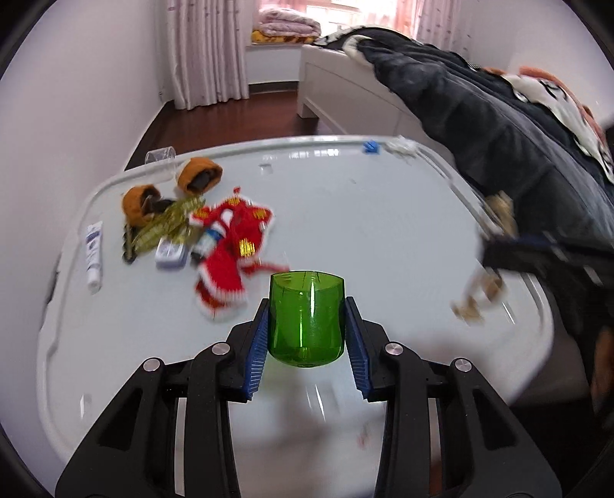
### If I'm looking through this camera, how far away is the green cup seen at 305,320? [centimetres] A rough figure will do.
10 centimetres

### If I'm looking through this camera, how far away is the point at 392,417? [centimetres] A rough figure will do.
5 centimetres

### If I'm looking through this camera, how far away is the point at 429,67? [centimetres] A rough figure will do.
37 centimetres

